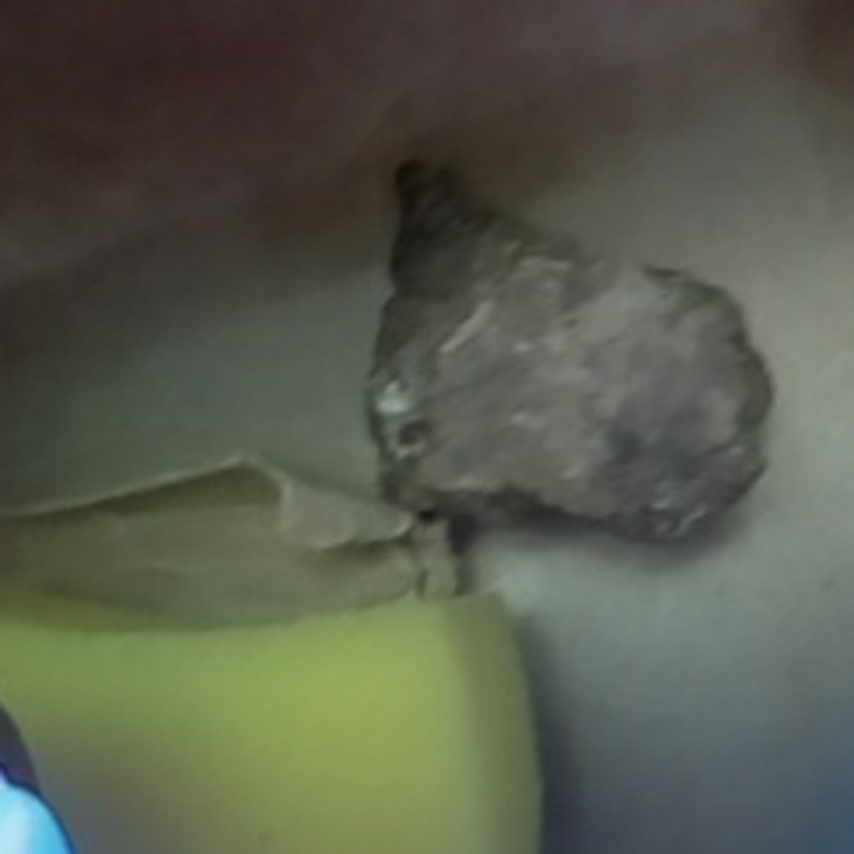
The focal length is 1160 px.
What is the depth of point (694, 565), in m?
0.11
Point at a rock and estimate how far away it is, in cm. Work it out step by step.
Location: (554, 379)
Endpoints: (379, 333), (771, 386)
Span in the image = √((771 − 379)² + (386 − 333)²) = 396 px
Physical span ≈ 3.3 cm
Depth = focal length × physical span / span in the image = 1160 × 3.3 / 396 = 9.7 cm
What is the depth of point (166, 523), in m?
0.11
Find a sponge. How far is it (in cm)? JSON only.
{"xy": [295, 806], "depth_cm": 8.0}
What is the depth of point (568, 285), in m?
0.09
